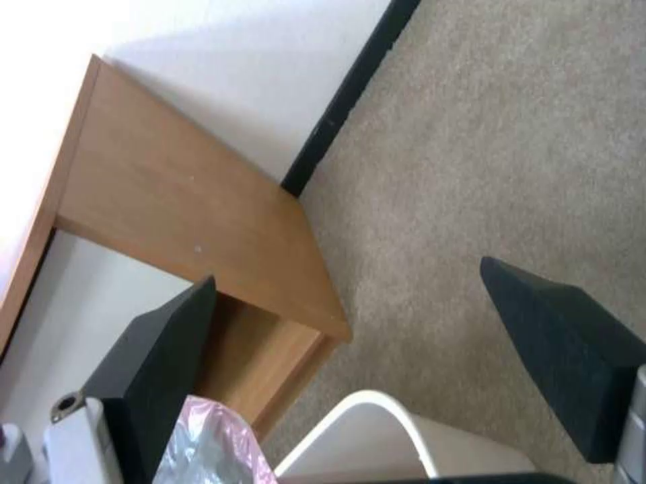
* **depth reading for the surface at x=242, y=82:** 62.5 centimetres
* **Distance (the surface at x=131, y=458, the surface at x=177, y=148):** 50.2 centimetres
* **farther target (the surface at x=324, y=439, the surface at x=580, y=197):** the surface at x=580, y=197
